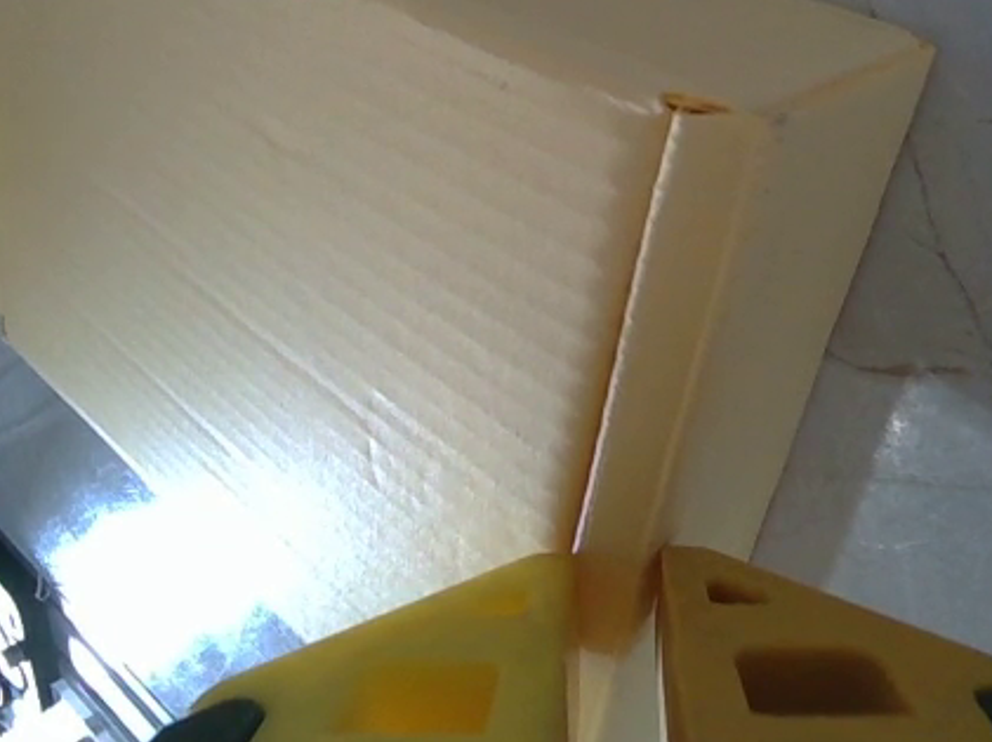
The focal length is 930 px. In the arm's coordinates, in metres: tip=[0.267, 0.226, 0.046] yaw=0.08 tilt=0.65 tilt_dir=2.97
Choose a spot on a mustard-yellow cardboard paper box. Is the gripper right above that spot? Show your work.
Mustard-yellow cardboard paper box: at (427, 213)
Going straight down, the gripper lands at: (616, 599)
Gap right in the picture ≈ -0.019 m
Gap up in the picture ≈ 0.038 m
Picture right, in the arm's axes = (cos(yaw), sin(yaw)) = (cos(0.08), sin(0.08)) = (0.997, 0.080)
Picture up, in the arm's axes = (-sin(yaw), cos(yaw)) = (-0.080, 0.997)
Move = gap right · picture right + gap up · picture up = -0.019 · (0.997, 0.080) + 0.038 · (-0.080, 0.997) = (-0.022, 0.036) m
Target = tip + move = (0.267, 0.226) + (-0.022, 0.036) = (0.245, 0.262) m
Length of the move = √((-0.022)² + 0.036²) = 0.042 m
Lined up (within 0.02 m)? 0.042 ≥ 0.02, so no
